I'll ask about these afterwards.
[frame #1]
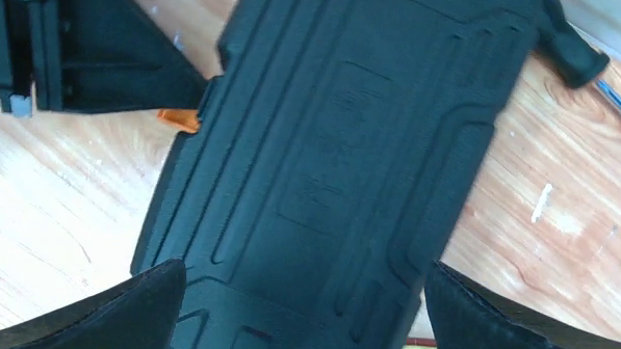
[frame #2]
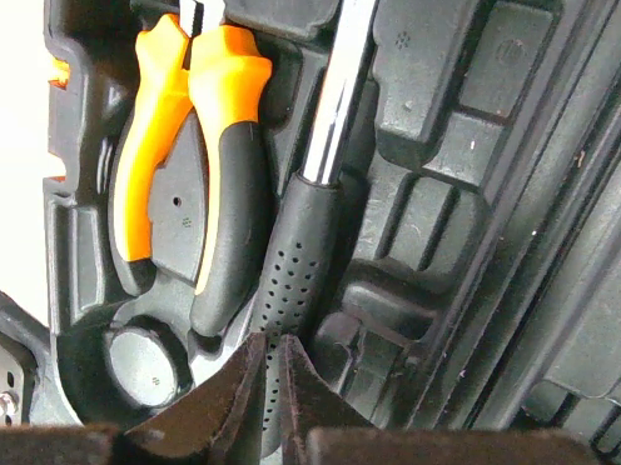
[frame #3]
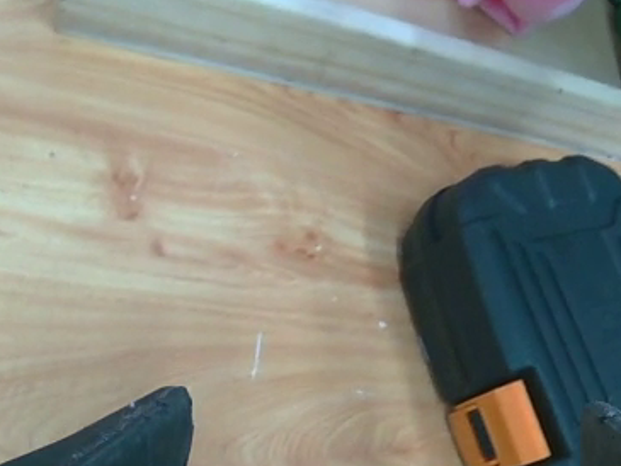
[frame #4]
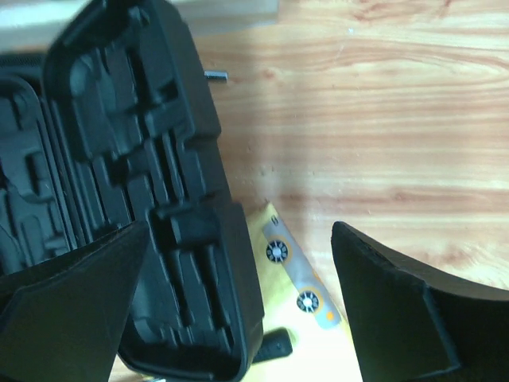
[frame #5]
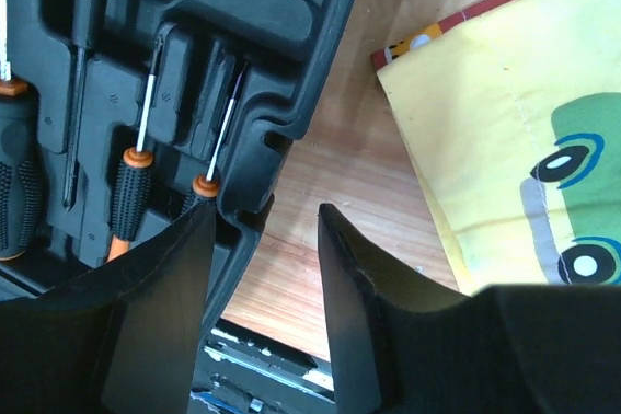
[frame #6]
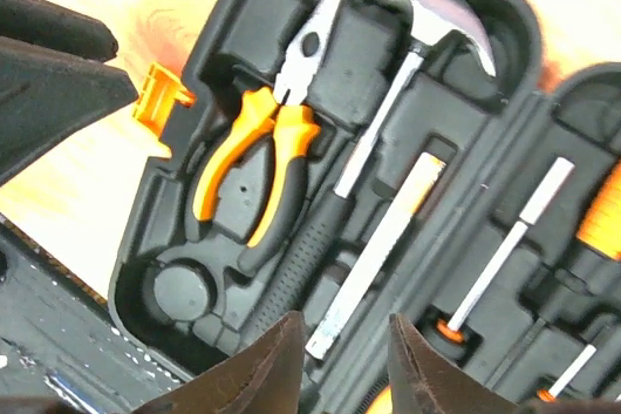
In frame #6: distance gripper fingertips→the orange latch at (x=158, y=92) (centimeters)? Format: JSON {"estimate_cm": 18.8}
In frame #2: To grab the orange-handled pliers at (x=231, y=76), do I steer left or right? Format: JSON {"estimate": "left"}
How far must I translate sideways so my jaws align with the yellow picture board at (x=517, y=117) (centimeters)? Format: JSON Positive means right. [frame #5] {"right_cm": 7.8}
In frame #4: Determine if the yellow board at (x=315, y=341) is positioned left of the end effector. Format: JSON {"estimate": false}
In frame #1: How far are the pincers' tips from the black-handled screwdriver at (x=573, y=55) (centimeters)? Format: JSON {"estimate_cm": 21.1}
